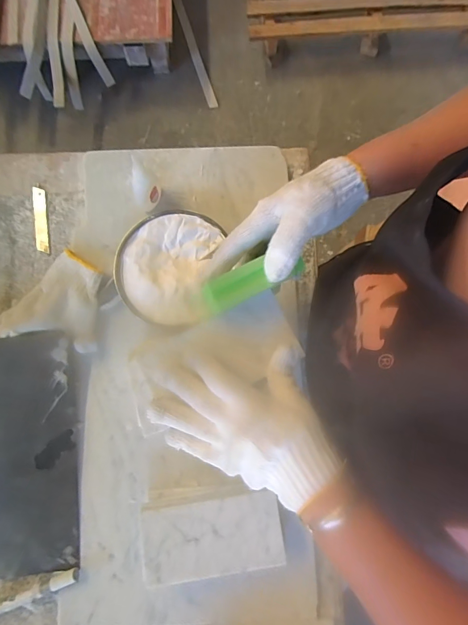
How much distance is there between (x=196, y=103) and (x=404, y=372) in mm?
1517

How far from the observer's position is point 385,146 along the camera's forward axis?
31.6 centimetres

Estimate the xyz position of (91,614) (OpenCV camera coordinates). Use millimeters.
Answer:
(-166, 352, 416)

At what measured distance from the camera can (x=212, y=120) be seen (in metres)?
1.409

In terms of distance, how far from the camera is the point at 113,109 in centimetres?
140.7

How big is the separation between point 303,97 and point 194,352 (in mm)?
1456

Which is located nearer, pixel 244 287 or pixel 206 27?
pixel 244 287

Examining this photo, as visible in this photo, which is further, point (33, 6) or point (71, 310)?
point (33, 6)

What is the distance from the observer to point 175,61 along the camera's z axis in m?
1.429

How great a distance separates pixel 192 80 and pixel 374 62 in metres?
0.753

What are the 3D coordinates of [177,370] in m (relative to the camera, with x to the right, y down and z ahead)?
(-0.054, 0.056, 0.342)

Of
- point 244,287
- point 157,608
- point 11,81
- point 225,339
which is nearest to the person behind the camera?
point 244,287

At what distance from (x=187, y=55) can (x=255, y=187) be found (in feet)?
4.297

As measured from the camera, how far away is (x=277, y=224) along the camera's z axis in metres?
0.320

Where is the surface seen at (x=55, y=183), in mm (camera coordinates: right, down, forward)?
(-260, -188, 518)

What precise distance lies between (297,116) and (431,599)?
151.9 cm

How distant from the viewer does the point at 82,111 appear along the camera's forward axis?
1.377 m

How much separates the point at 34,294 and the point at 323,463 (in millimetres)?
400

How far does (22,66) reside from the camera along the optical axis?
4.272 ft

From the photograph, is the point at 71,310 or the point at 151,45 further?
the point at 151,45

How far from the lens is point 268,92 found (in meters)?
1.456

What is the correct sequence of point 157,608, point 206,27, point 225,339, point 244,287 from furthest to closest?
point 206,27 → point 157,608 → point 225,339 → point 244,287

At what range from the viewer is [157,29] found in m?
1.255
